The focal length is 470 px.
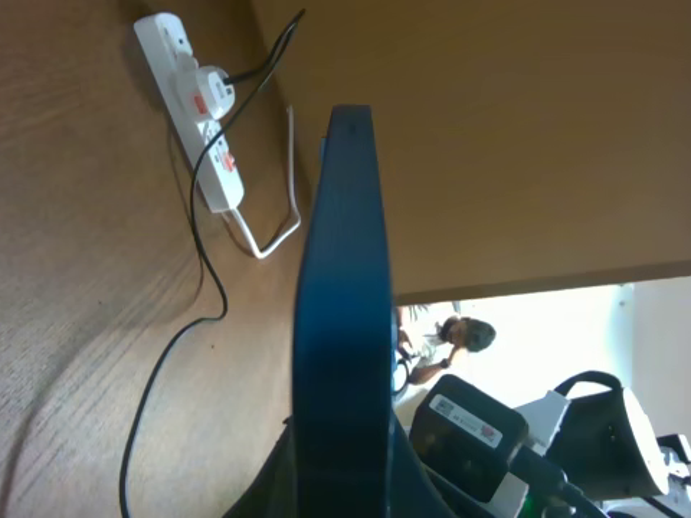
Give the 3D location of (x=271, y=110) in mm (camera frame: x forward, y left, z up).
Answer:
(792, 125, 252)

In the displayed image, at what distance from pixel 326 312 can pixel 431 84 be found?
2.735 feet

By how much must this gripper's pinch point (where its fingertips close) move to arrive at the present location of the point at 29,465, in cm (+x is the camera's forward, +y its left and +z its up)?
(17.9, 18.6, -8.7)

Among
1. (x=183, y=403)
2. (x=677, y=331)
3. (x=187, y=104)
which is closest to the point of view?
(x=183, y=403)

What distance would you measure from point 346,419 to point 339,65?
33.50 inches

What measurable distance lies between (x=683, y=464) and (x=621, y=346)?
262.8cm

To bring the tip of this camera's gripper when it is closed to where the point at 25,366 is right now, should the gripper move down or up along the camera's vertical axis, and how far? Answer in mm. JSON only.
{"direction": "down", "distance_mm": 31}

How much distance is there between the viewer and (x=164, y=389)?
1.327 feet

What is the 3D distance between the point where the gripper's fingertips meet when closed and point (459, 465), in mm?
134

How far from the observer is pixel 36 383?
289 millimetres

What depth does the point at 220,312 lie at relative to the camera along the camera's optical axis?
0.519m

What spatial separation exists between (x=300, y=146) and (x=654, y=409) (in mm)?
2970

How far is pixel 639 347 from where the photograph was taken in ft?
8.742

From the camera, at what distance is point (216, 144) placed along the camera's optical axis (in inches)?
20.38

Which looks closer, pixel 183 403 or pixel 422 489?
pixel 422 489

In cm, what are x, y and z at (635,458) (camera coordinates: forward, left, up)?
(23.8, -15.2, -10.4)

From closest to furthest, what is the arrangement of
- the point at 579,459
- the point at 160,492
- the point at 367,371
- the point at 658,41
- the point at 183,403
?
1. the point at 367,371
2. the point at 579,459
3. the point at 160,492
4. the point at 183,403
5. the point at 658,41

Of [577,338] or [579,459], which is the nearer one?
[579,459]

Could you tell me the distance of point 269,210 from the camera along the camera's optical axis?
71.3cm

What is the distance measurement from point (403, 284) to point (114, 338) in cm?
72.9

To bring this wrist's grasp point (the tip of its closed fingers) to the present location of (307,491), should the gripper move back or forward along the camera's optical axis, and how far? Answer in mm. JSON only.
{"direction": "back", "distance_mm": 37}

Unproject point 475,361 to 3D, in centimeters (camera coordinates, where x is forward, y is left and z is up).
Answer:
(271.2, -76.2, -60.1)

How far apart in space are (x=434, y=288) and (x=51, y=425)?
813mm

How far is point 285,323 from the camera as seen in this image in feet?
2.284

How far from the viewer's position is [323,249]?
6.4 centimetres

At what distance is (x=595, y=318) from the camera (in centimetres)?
264.5

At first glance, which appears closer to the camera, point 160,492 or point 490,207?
point 160,492
